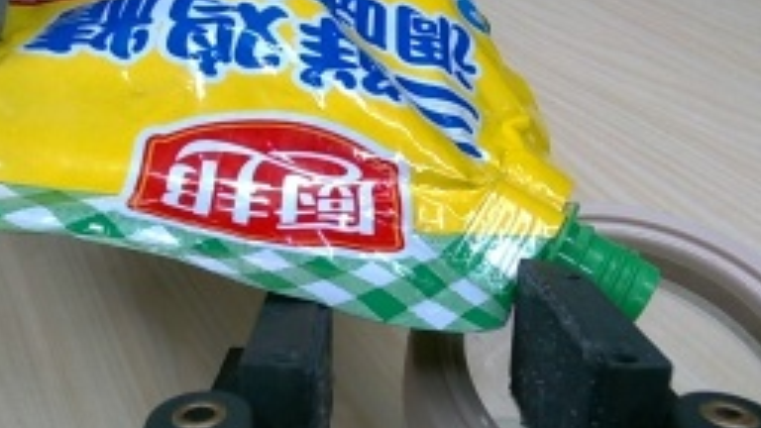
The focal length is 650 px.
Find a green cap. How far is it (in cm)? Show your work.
Location: (581, 248)
Opposite edges: (560, 233), (649, 293)
Apparent size = sqrt((649 - 560)^2 + (293 - 233)^2) = 107 px
Actual size: about 1.6 cm
Depth = focal length * actual size / apparent size = 650 * 1.6 / 107 = 9.7 cm
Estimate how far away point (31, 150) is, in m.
0.100
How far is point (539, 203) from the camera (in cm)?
9.7
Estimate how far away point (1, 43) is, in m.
0.111
